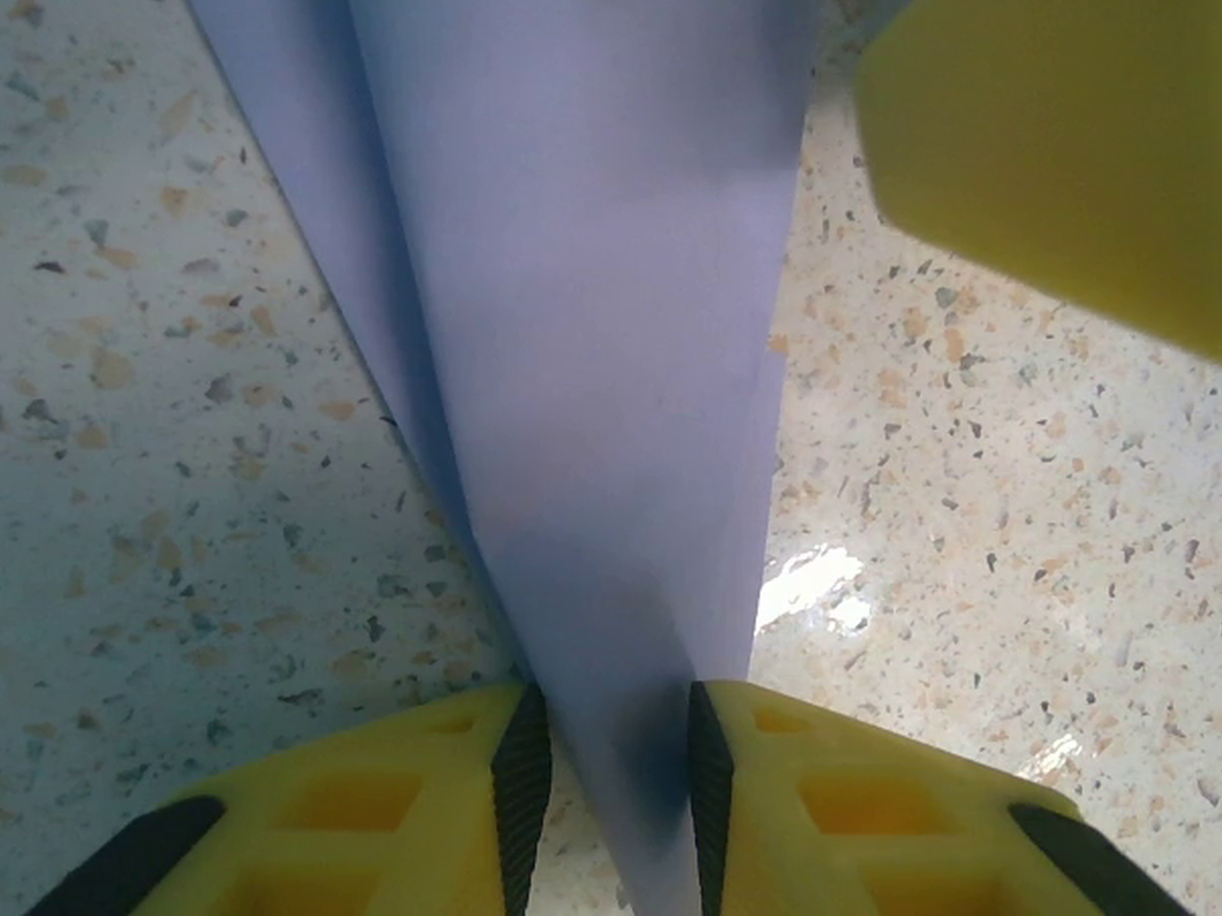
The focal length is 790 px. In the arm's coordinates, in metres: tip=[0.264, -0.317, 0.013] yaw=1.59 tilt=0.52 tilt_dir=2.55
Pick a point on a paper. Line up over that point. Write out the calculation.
Paper: pixel (582, 144)
Going straight down, the gripper lands at: (606, 710)
Gap right in the picture ≈ -0.004 m
Gap up in the picture ≈ 0.066 m
Picture right, in the arm's axes = (cos(yaw), sin(yaw)) = (cos(1.59), sin(1.59)) = (-0.019, 1.000)
Picture up, in the arm's axes = (-sin(yaw), cos(yaw)) = (-1.000, -0.019)
Move = gap right × picture right + gap up × picture up = -0.004 × (-0.019, 1.000) + 0.066 × (-1.000, -0.019) = (-0.066, -0.005) m
Goal = tip + move = (0.264, -0.317) + (-0.066, -0.005) = (0.198, -0.322) m
Distance to move = √((-0.066)² + (-0.005)²) = 0.066 m
Lined up to begin with (within 0.02 m)? 0.066 ≥ 0.02, so no
